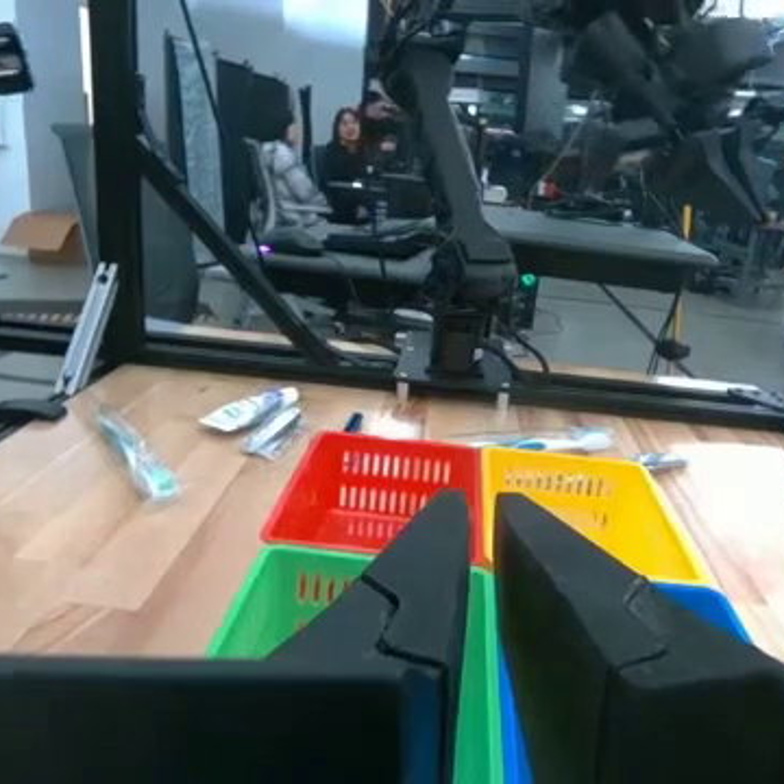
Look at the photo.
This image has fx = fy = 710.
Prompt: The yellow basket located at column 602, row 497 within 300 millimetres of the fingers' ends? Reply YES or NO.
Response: NO.

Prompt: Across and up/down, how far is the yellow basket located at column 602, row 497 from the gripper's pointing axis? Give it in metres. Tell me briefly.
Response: It's 0.11 metres right and 0.18 metres down.

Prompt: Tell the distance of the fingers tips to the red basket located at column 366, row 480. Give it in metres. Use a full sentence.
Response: The distance separating the red basket located at column 366, row 480 from the fingertips is 0.39 metres.

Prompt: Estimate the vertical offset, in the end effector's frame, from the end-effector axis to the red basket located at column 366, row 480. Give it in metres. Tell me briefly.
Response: Shift 0.17 metres down.

